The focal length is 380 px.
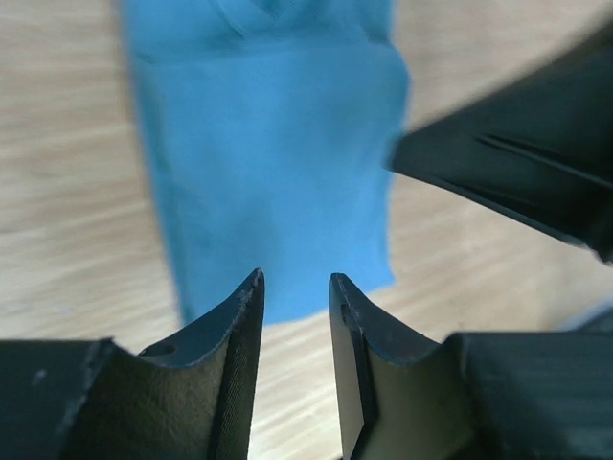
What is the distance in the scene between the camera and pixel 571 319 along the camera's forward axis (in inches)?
16.25

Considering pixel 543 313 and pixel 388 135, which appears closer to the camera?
pixel 388 135

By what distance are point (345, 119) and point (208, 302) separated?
0.461ft

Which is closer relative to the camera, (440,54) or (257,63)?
(257,63)

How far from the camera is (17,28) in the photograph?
16.8 centimetres

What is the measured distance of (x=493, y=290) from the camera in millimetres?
346

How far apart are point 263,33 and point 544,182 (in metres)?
0.157

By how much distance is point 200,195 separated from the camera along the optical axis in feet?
0.687

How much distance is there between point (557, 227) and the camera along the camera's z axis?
0.452ft

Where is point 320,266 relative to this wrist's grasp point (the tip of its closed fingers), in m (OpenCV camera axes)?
(0.012, 0.005, 0.099)

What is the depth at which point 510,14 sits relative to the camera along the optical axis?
0.288 meters

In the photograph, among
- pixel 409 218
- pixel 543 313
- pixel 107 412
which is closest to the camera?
pixel 107 412

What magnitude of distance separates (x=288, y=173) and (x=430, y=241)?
14.0 centimetres

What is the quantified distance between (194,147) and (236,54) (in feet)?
0.177

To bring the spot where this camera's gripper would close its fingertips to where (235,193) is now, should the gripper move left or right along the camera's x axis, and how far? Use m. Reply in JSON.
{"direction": "left", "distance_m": 0.038}

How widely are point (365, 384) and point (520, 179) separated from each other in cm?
11.4

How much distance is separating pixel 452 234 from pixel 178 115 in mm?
227

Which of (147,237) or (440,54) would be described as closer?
(147,237)

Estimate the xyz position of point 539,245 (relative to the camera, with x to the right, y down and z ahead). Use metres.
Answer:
(0.225, 0.013, 0.361)

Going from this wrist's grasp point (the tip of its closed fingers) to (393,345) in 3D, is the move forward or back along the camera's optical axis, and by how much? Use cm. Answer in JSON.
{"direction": "back", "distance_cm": 7.5}

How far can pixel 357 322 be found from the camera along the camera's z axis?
9.1 centimetres

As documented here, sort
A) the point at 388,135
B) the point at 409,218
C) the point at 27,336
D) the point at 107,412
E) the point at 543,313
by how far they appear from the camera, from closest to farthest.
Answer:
the point at 107,412 < the point at 27,336 < the point at 388,135 < the point at 409,218 < the point at 543,313

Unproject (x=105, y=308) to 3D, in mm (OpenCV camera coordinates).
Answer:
(-112, 42, 207)

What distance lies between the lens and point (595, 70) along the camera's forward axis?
0.380ft

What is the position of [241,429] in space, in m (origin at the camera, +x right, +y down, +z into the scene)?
(-0.015, 0.046, 0.086)

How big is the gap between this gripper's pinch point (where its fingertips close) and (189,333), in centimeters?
6.9

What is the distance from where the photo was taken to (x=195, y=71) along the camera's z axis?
194 mm
